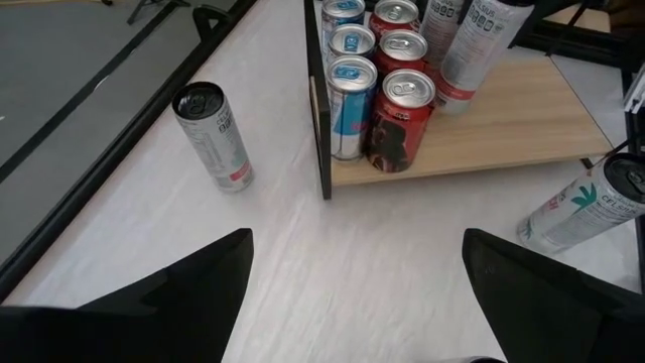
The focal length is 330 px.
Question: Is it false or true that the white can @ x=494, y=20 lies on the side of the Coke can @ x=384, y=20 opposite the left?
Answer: true

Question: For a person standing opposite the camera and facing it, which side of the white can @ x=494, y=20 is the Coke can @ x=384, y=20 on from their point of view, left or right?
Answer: right

